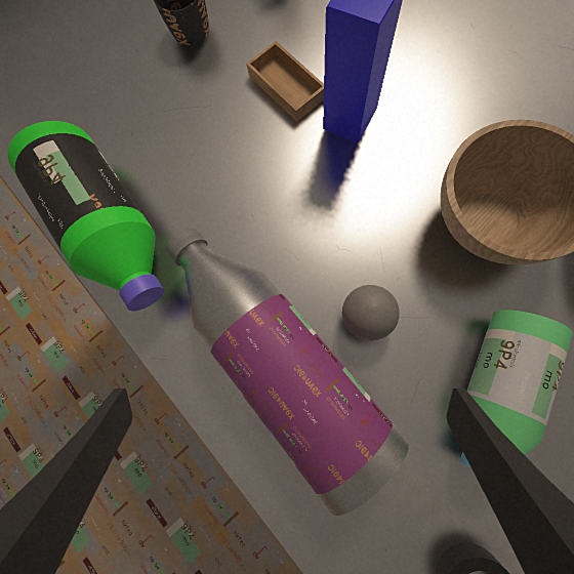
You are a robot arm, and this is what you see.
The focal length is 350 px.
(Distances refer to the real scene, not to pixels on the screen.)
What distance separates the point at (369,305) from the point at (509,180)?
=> Roughly 16.7 cm
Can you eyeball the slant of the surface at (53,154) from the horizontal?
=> Roughly 16°
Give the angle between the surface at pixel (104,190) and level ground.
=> Roughly 47°
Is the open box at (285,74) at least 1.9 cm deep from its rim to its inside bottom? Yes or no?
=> No
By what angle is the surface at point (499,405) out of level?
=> Roughly 32°
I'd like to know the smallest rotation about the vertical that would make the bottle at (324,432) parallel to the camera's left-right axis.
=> Roughly 50°
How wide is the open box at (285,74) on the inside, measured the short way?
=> Roughly 3.2 cm
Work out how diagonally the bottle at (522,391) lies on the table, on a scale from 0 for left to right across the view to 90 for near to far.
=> Roughly 66°
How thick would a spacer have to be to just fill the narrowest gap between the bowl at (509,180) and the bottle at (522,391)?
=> Roughly 3.2 cm
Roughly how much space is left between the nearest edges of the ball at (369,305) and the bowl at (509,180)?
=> Roughly 6.2 cm
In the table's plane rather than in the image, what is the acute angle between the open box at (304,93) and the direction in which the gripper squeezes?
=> Roughly 49°
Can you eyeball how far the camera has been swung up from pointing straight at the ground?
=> Roughly 14°
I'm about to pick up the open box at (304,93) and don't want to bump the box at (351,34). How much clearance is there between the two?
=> Roughly 1.3 cm
